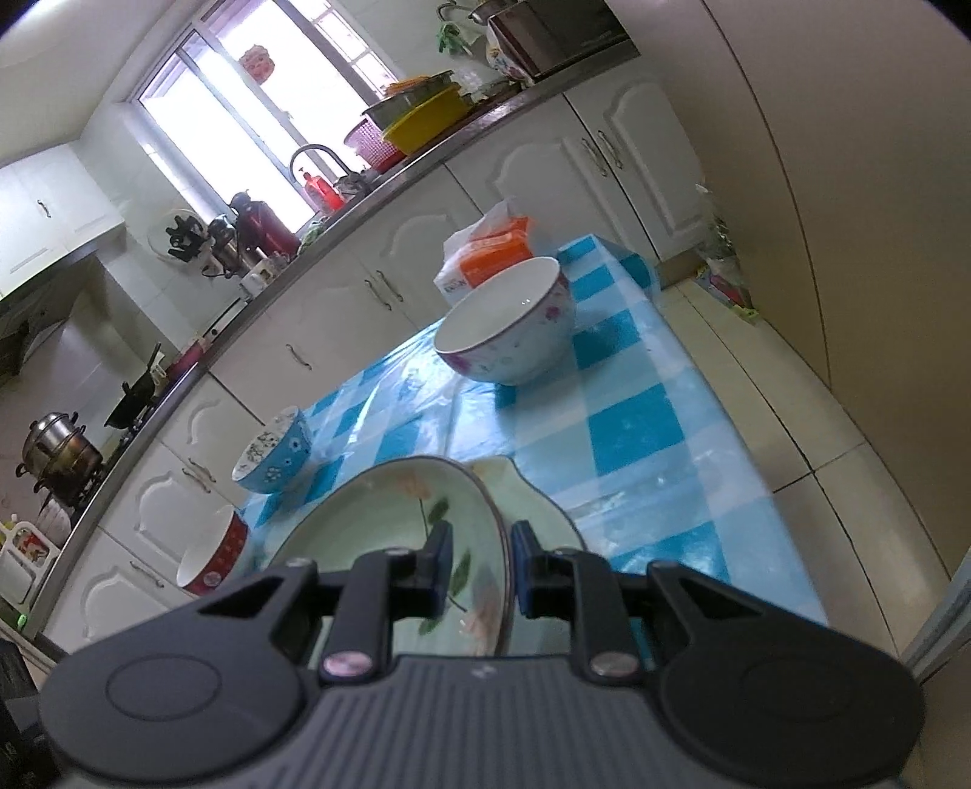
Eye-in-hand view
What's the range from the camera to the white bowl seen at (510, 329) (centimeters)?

Close to 29.3 cm.

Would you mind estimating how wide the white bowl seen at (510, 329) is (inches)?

Roughly 4.0 in.

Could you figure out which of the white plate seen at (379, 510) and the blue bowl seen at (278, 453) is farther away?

The blue bowl is further.

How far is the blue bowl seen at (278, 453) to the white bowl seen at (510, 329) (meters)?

~0.282 m

